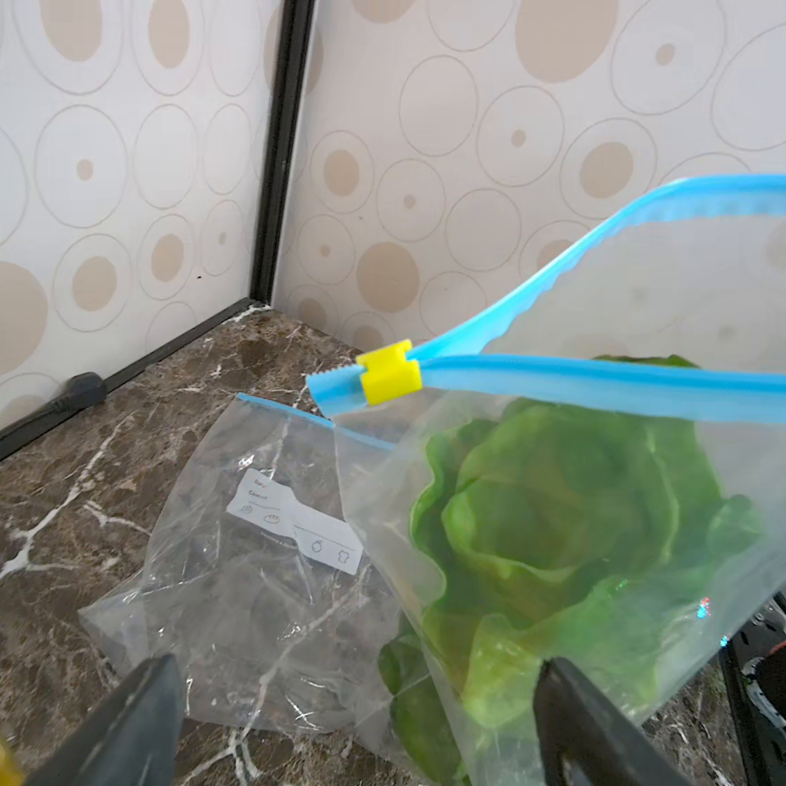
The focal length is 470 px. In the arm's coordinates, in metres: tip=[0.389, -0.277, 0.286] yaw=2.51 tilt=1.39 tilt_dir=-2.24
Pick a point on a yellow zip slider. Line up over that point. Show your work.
Yellow zip slider: pixel (382, 362)
Going straight down, the gripper lands: below the picture
Offset right in the picture ~ 0.004 m
Offset up in the picture ~ 0.086 m
Picture right, in the arm's axes = (cos(yaw), sin(yaw)) = (cos(2.51), sin(2.51)) = (-0.807, 0.590)
Picture up, in the arm's axes = (-sin(yaw), cos(yaw)) = (-0.590, -0.807)
Move = offset right * picture right + offset up * picture up = 0.004 * (-0.807, 0.590) + 0.086 * (-0.590, -0.807) = (-0.054, -0.067) m
Target = tip + move = (0.389, -0.277) + (-0.054, -0.067) = (0.335, -0.344) m
Length of the move = sqrt((-0.054)**2 + (-0.067)**2) = 0.086 m
Lined up before the move (within 0.02 m)? 0.086 >= 0.02, so no
